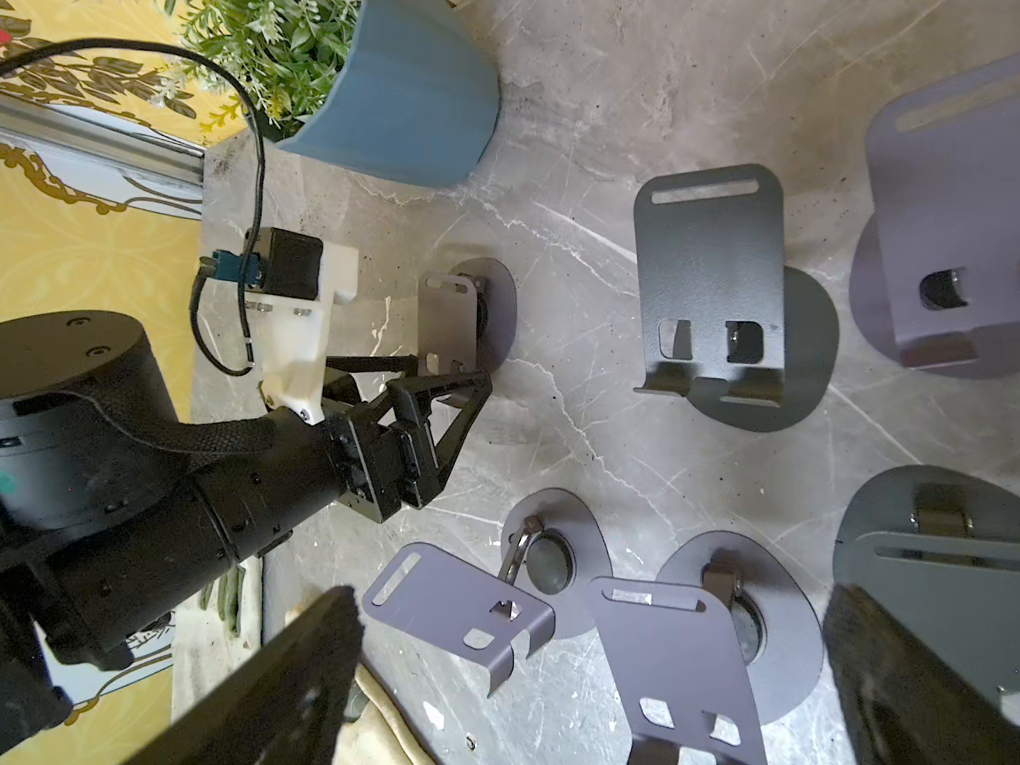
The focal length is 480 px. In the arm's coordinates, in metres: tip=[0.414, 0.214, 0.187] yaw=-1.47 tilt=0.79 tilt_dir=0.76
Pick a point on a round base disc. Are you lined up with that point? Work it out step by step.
Round base disc: pixel (785, 668)
Spot straight below the gripper: (769, 489)
Error right in the image ≈ 0.003 m
Error up in the image ≈ -0.080 m
Image right, in the arm's axes = (cos(yaw), sin(yaw)) = (cos(-1.47), sin(-1.47)) = (0.101, -0.995)
Image up, in the arm's axes = (-sin(yaw), cos(yaw)) = (0.995, 0.101)
Move = error right × image right + error up × image up = 0.003 × (0.101, -0.995) + (-0.080) × (0.995, 0.101) = (-0.079, -0.011) m
New position = tip + move = (0.414, 0.214) + (-0.079, -0.011) = (0.335, 0.203) m
Distance to move = √((-0.079)² + (-0.011)²) = 0.080 m
Lined up (within 0.02 m)? 0.080 ≥ 0.02, so no
